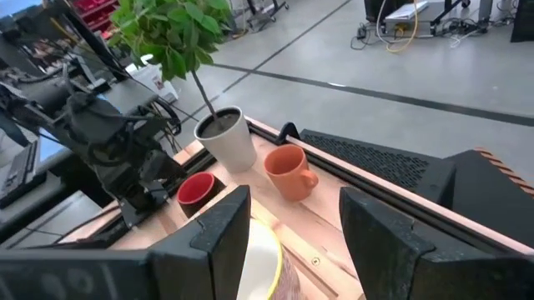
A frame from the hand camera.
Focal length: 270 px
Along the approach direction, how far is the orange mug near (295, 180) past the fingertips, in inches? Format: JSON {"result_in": 15.3}
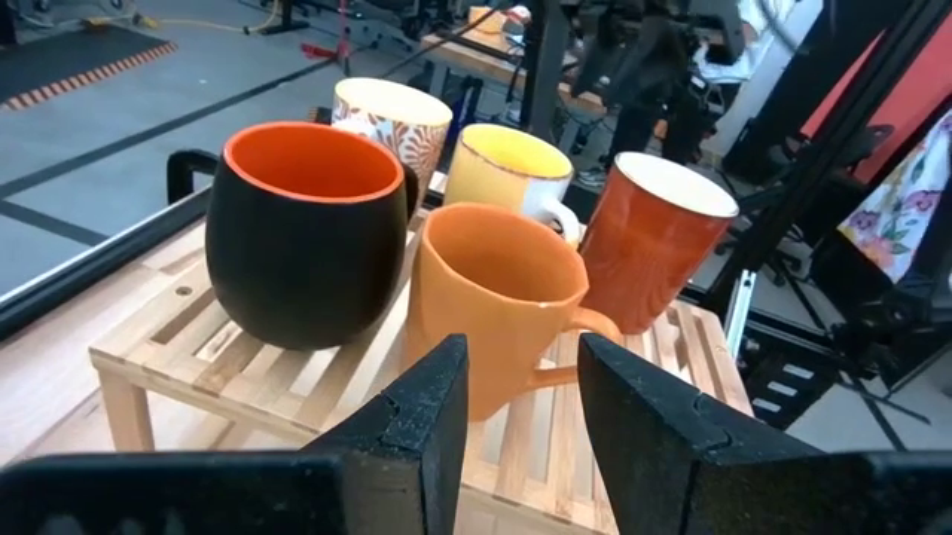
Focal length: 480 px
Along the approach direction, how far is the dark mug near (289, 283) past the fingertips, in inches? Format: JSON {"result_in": 4.8}
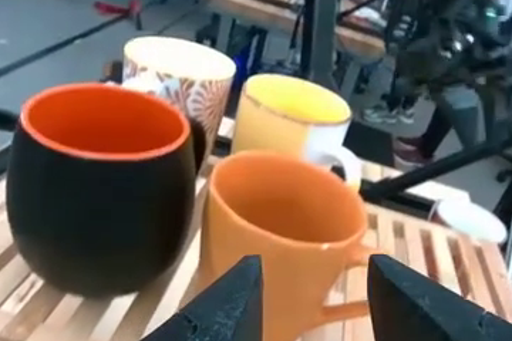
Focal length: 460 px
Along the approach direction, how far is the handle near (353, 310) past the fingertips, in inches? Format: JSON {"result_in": 5.2}
